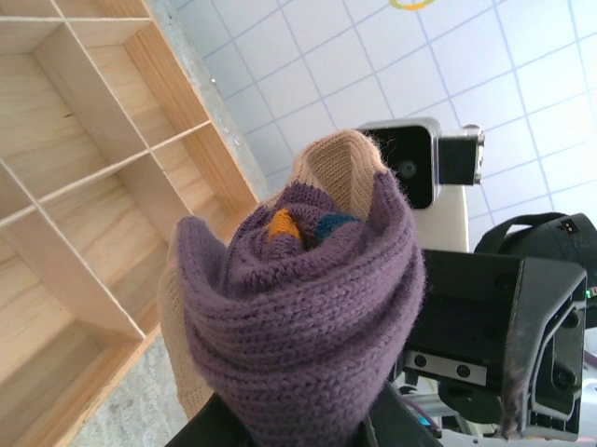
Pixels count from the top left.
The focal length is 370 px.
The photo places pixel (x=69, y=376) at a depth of 24.6 cm.
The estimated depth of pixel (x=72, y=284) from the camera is 23.7 cm.
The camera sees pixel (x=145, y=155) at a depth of 30.5 cm.
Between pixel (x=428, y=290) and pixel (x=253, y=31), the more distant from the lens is pixel (x=253, y=31).
